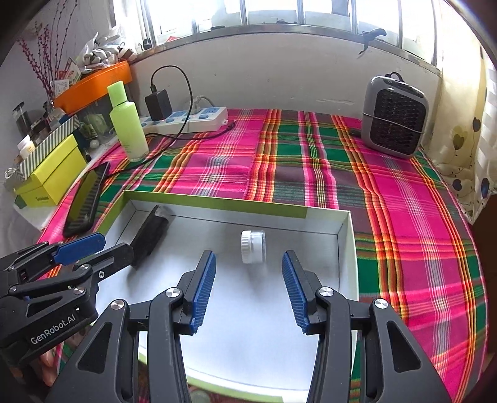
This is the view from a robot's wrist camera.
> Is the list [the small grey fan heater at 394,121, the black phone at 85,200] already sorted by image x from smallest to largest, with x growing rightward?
No.
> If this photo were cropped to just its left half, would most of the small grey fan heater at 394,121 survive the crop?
No.
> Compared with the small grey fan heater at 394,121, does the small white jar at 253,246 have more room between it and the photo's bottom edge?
No.
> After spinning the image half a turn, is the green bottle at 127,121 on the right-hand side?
Yes.
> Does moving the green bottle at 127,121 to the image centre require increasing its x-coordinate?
Yes.
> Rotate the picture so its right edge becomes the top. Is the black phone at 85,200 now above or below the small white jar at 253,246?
Below.
